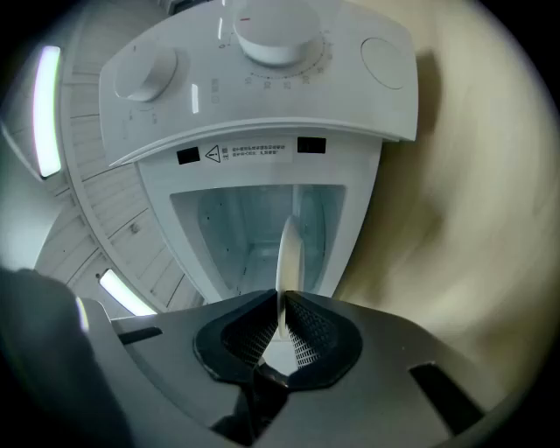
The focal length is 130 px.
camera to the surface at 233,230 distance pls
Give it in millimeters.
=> 368 millimetres.
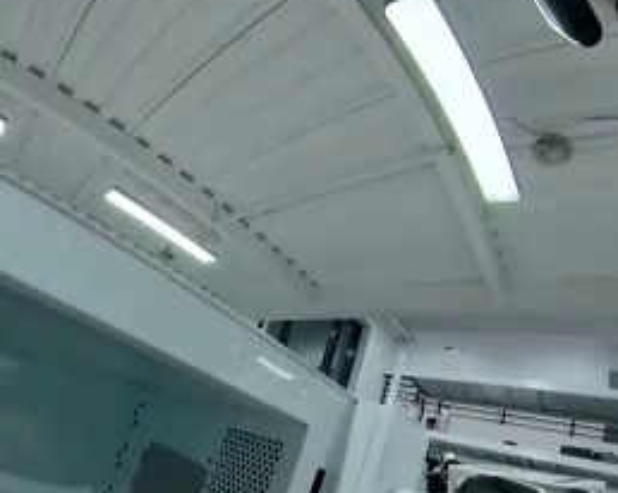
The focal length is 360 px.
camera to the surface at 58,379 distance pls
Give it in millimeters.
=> 312 millimetres.
